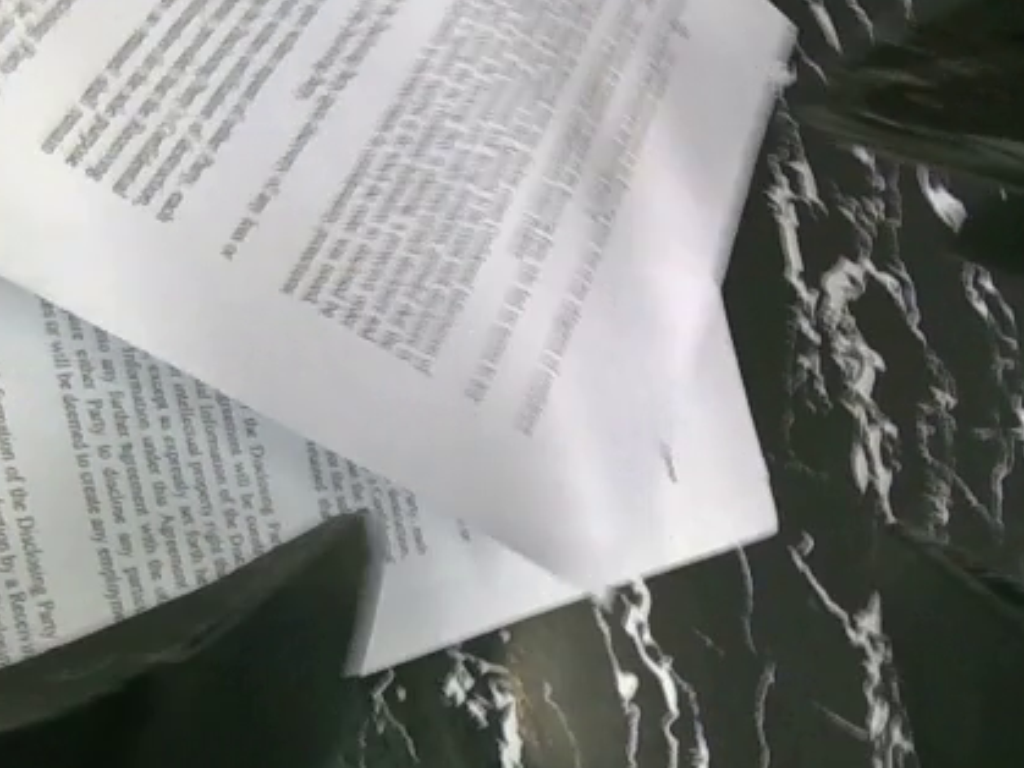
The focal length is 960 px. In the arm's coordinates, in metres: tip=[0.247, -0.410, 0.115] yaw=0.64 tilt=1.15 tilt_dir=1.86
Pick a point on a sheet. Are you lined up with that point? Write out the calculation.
Sheet: pixel (372, 123)
Where the gripper would land if it went straight down: (361, 560)
Gap right in the image ≈ -0.005 m
Gap up in the image ≈ 0.110 m
Image right, in the arm's axes = (cos(yaw), sin(yaw)) = (cos(0.64), sin(0.64)) = (0.802, 0.597)
Image up, in the arm's axes = (-sin(yaw), cos(yaw)) = (-0.597, 0.802)
Move = gap right * image right + gap up * image up = -0.005 * (0.802, 0.597) + 0.110 * (-0.597, 0.802) = (-0.070, 0.085) m
Goal = tip + move = (0.247, -0.410) + (-0.070, 0.085) = (0.177, -0.325) m
Distance to move = sqrt((-0.070)^2 + 0.085^2) = 0.110 m
Lined up (within 0.02 m)? 0.110 >= 0.02, so no
